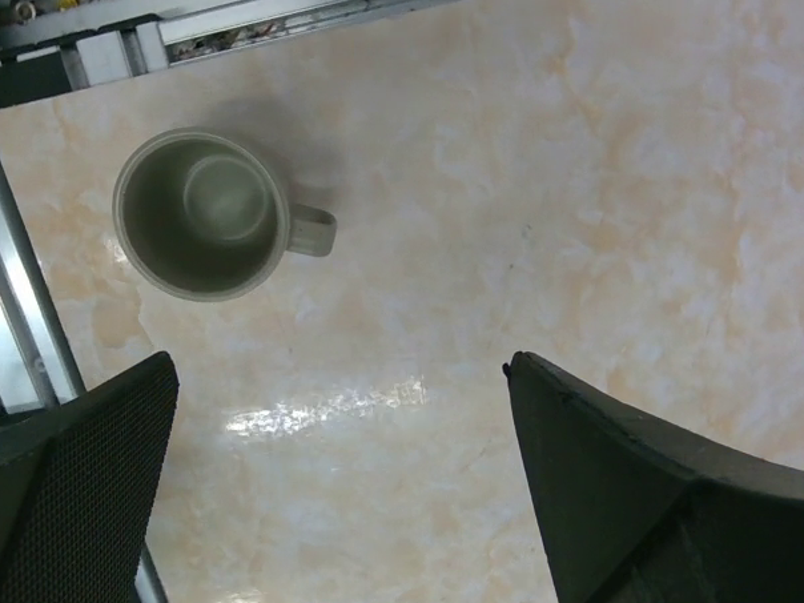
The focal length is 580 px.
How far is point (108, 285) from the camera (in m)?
0.281
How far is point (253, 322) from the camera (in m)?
0.286
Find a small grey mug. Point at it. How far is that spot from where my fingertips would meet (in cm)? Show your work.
Where the fingertips would meet: pixel (342, 367), depth ≈ 14.9 cm
Small grey mug: pixel (209, 222), depth ≈ 26.4 cm
Forward = object depth − fingertip depth = 26.4 − 14.9 = 11.5 cm
Right of the fingertips ≈ -6.1 cm
Down from the fingertips ≈ -5.1 cm
Distance = √(forward² + right² + down²) = √(11.5² + (-6.1)² + (-5.1)²) = 14.0 cm
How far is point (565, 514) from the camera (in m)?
0.112
